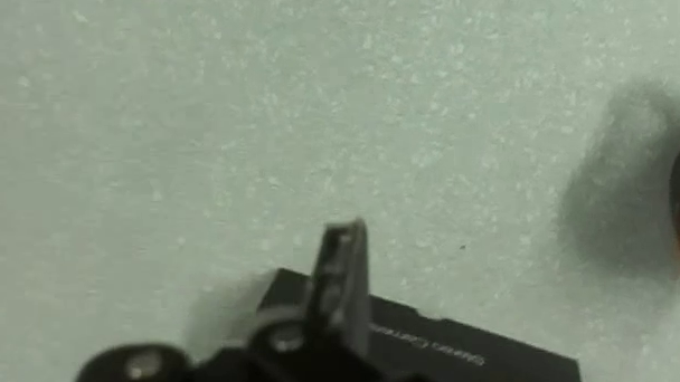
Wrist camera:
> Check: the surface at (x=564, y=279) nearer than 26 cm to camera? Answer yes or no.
no
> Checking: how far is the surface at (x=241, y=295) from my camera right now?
56.2 cm, roughly.
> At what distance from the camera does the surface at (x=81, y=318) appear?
About 59.2 cm from the camera.
